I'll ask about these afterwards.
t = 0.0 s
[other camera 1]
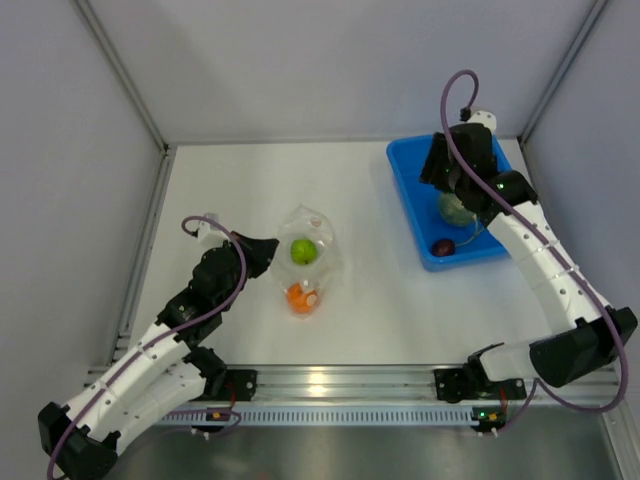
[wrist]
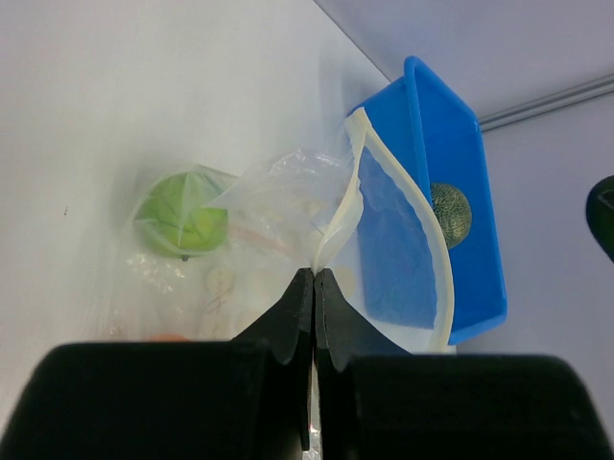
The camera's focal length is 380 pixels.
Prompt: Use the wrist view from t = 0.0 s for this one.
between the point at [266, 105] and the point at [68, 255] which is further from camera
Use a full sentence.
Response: Out of the point at [266, 105] and the point at [68, 255], the one further from the camera is the point at [266, 105].

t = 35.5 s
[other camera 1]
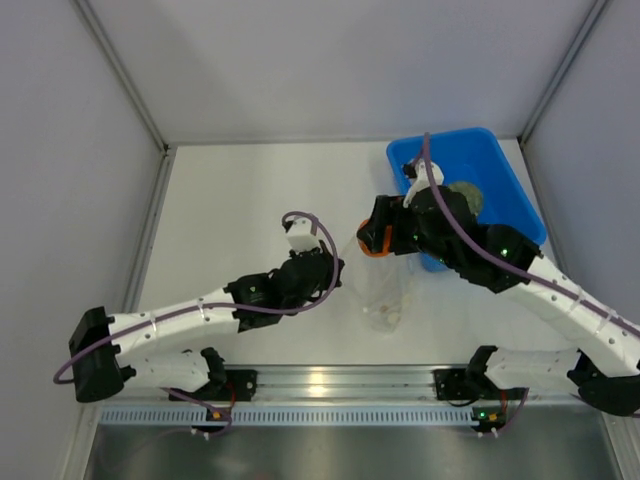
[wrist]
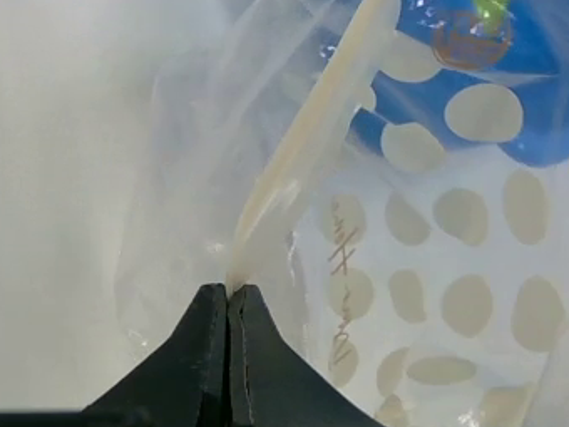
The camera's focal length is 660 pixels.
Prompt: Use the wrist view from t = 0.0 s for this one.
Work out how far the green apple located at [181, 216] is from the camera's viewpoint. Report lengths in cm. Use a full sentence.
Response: Along the camera's viewing axis, the green apple located at [181, 216] is 28.3 centimeters out.

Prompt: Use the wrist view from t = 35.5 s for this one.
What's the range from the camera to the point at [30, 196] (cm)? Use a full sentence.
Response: The picture puts the point at [30, 196] at a depth of 30.7 centimeters.

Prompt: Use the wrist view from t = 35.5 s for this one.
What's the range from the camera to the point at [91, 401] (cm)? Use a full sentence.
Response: The point at [91, 401] is at a depth of 30.6 centimeters.

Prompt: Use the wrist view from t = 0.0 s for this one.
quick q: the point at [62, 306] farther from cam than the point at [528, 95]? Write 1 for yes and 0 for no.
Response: 0

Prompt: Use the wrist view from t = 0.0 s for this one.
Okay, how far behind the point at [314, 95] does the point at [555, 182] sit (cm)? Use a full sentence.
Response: Along the optical axis, the point at [555, 182] is offset behind the point at [314, 95] by 24.7 centimeters.

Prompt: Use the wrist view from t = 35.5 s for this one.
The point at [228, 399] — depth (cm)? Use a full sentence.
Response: The point at [228, 399] appears at a camera distance of 8.8 centimeters.

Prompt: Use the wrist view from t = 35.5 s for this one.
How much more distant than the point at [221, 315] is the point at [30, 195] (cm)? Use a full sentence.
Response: Measured from the camera, the point at [30, 195] sits behind the point at [221, 315] by 18.6 centimeters.

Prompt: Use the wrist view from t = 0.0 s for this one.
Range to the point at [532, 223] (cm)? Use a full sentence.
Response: In camera coordinates, the point at [532, 223] has a depth of 78.8 centimeters.

